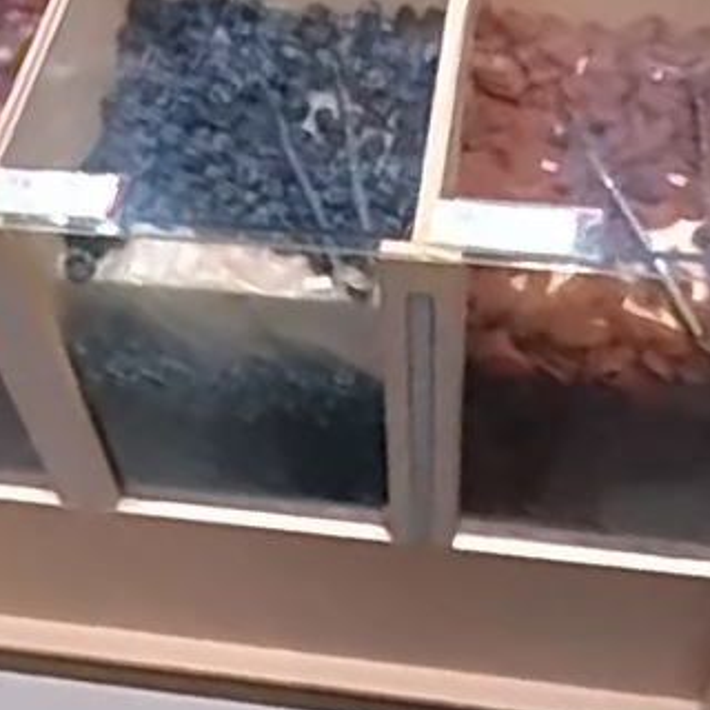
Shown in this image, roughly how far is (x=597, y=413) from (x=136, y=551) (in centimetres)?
72.5

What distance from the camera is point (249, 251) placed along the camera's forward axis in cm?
104.3

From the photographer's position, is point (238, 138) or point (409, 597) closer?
point (238, 138)

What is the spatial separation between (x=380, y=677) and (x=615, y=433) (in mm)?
645

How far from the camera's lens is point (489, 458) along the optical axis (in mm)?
1153

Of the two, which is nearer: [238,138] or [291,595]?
[238,138]

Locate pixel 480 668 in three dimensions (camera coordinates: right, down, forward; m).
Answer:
(0.153, 0.385, 1.558)

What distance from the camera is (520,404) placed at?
103.0 cm

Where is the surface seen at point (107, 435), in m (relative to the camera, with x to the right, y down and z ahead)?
(-0.226, 0.074, 1.150)

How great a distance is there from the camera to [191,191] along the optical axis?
3.606ft

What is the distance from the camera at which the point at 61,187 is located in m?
0.912

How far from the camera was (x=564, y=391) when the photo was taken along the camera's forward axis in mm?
993

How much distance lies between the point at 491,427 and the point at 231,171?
0.317m

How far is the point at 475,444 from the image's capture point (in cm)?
113.1

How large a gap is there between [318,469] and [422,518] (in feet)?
0.370

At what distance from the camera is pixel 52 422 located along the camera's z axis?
112.9cm

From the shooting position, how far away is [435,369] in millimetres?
1012

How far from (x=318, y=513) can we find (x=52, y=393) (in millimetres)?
281

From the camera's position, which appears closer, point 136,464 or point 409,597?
point 136,464

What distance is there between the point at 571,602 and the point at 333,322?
0.584 meters

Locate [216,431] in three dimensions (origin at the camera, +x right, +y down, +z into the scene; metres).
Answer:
(-0.125, 0.069, 1.136)
